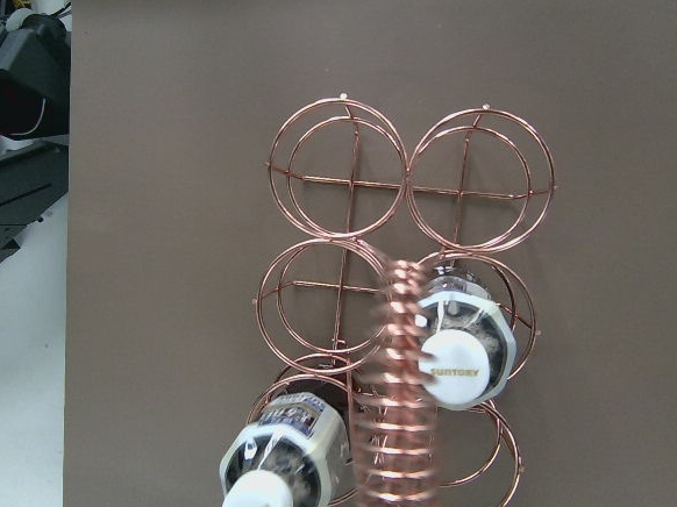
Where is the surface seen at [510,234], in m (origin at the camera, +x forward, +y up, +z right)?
(0.436, 0.015, 0.138)

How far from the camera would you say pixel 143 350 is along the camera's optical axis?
477 mm

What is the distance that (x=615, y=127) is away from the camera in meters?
0.424

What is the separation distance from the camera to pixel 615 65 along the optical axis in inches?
16.61

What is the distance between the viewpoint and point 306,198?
0.455 m

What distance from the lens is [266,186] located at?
45.8 cm

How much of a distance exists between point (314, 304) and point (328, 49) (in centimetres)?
21.2

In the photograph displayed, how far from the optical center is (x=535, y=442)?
44.3cm

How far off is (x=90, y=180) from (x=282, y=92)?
0.186 metres

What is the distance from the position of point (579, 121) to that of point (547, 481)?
292mm

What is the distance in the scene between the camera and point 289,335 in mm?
462

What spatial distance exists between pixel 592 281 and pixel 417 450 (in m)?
0.241

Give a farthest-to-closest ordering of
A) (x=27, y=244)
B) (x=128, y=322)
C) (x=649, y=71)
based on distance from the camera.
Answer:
(x=27, y=244) → (x=128, y=322) → (x=649, y=71)

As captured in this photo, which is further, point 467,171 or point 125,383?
point 125,383

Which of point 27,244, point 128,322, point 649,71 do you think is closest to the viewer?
point 649,71

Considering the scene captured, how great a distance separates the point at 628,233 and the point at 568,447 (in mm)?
179

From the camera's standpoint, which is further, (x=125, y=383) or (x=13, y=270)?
(x=13, y=270)

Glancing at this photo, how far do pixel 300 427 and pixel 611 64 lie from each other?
359mm

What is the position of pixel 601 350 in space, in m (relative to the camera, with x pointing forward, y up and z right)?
(0.434, -0.078, 0.210)

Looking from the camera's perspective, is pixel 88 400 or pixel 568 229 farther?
pixel 88 400

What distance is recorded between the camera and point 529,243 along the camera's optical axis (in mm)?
436

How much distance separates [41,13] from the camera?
575 mm

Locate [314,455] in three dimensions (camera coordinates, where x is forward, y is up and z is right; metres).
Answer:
(0.284, -0.106, -0.013)
